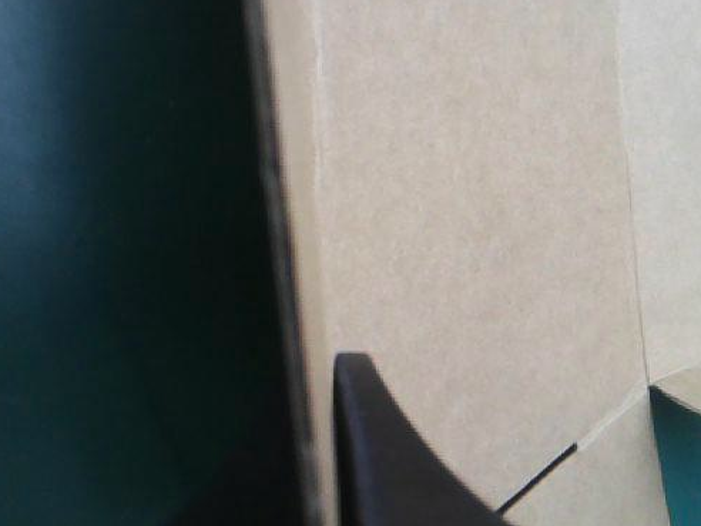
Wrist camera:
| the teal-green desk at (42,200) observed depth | 21.0 centimeters |
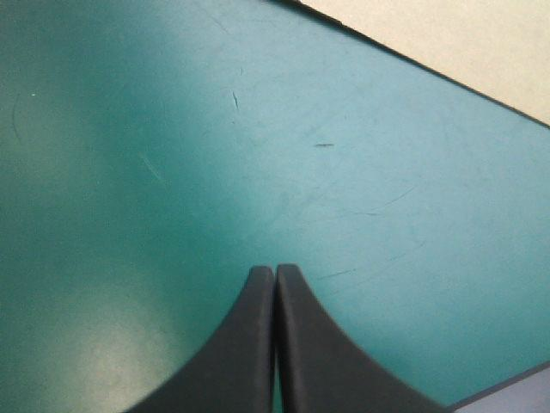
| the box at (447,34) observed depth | 22.5 centimeters |
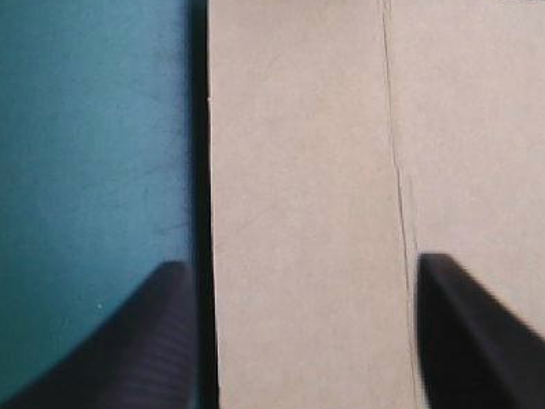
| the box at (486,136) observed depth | 36.6 centimeters |
